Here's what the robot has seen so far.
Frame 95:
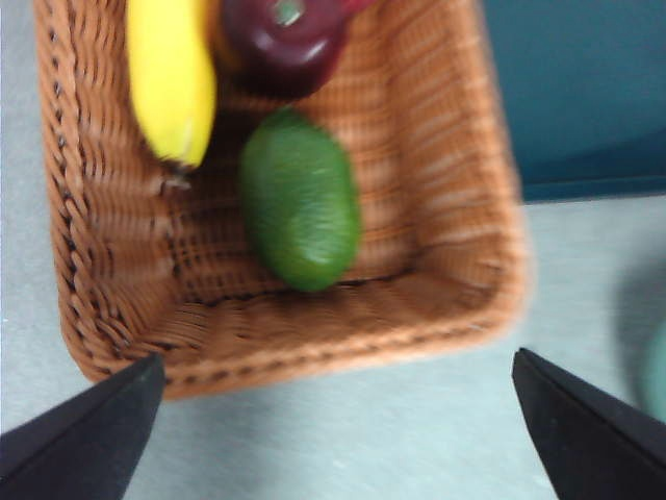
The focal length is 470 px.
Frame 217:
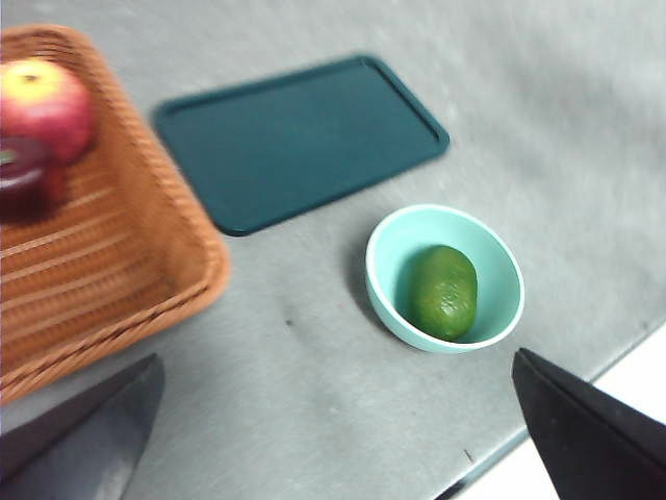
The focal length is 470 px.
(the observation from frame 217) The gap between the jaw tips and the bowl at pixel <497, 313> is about 26 centimeters.
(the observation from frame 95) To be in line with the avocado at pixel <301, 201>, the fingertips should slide 2 centimeters left.
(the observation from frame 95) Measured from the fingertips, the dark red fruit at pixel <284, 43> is 15 centimeters away.
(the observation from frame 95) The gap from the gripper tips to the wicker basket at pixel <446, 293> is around 12 centimeters.
